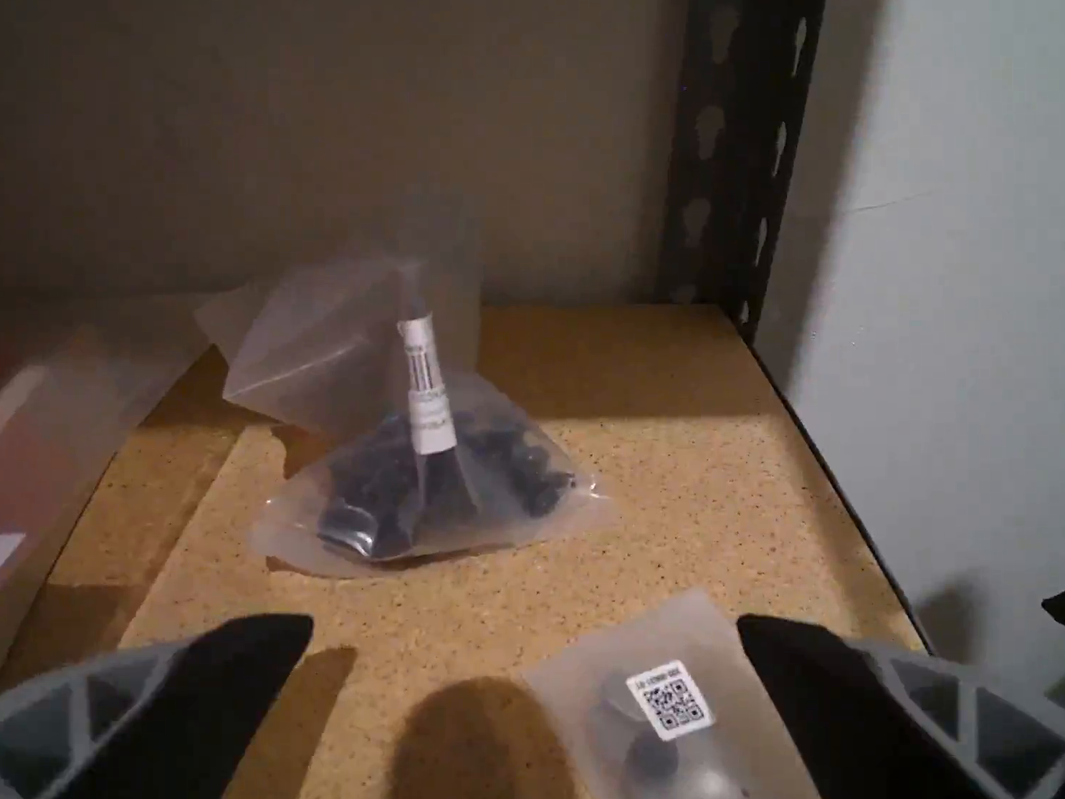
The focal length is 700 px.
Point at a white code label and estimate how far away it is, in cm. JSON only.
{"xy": [669, 695], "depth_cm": 14.8}
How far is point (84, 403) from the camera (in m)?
0.169
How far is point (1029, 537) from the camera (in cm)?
47.2
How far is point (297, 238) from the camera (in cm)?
30.7
